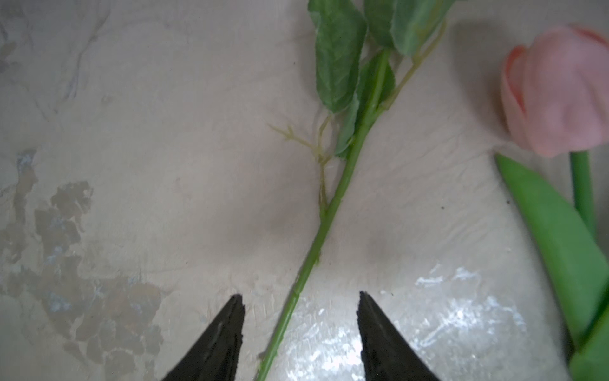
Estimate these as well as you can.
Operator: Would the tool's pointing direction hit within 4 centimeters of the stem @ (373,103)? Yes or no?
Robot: no
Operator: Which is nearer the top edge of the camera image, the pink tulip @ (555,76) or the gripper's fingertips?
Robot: the pink tulip @ (555,76)
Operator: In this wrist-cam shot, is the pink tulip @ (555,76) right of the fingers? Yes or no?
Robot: yes
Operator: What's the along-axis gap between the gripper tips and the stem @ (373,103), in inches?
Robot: 2
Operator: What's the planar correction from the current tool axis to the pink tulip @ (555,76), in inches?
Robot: right by 4, then up by 3
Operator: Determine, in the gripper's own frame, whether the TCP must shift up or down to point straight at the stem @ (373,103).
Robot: up
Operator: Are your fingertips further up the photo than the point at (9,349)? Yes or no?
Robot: yes
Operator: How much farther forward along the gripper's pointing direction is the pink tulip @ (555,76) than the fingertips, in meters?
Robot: 0.02
